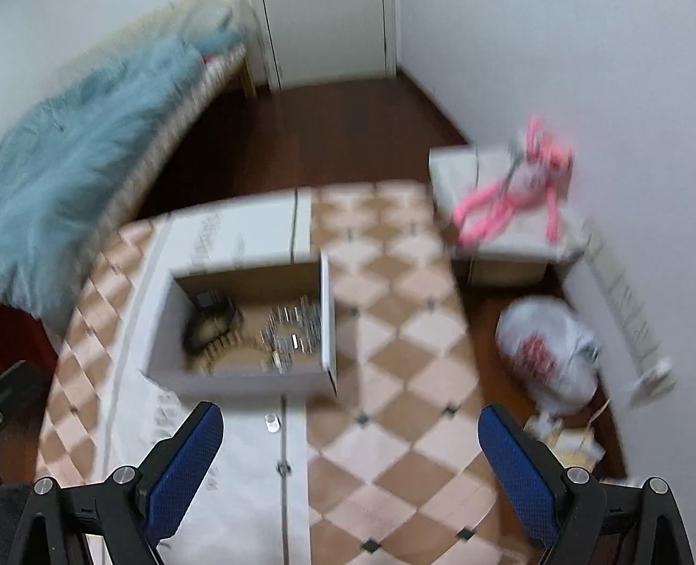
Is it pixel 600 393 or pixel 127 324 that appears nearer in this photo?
pixel 127 324

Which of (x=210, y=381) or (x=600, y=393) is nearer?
(x=210, y=381)

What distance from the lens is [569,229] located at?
27.09 inches

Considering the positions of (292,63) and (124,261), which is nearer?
(124,261)

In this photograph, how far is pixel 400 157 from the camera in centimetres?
135.0

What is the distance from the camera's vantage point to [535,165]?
0.698m

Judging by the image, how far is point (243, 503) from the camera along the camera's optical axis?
0.239 metres

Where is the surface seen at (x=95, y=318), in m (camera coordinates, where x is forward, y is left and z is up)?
(0.384, 0.381, -0.044)

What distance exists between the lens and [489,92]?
0.962 metres

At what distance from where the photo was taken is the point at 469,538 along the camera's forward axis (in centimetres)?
20.5

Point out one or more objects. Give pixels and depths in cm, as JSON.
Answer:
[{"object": "cloth", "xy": [246, 511], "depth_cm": 23.5}, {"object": "box", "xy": [240, 377], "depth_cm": 25.4}, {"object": "toy", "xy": [507, 191], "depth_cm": 77.3}, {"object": "jewelry", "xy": [267, 336], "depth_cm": 34.5}]

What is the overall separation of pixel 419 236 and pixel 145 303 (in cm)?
38.5

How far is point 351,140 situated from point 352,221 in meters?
1.179

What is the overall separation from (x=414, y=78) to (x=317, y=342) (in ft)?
6.830

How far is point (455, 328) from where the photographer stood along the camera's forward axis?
0.335 m

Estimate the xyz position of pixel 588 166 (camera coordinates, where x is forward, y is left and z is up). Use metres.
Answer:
(0.584, -0.560, 0.290)

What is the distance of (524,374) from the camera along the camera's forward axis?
61.9 centimetres

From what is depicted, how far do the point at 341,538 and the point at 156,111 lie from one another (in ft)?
3.448
